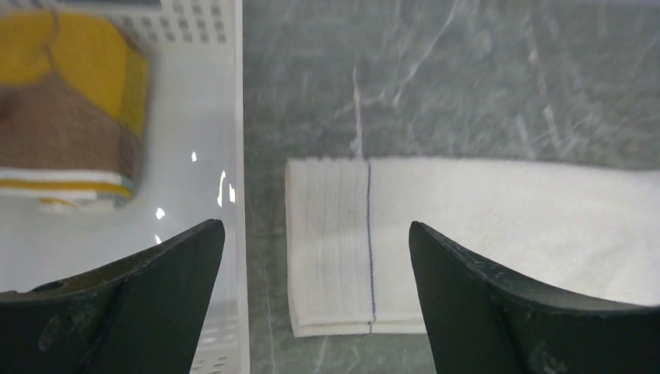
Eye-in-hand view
How far does the towel at x=559, y=221 lie from the point of view of this shot? I need it in centimeters.
Answer: That's 33.9 centimeters.
Would you say the towel at x=559, y=221 is left or right of the gripper?
Answer: Pretty sure it's right.
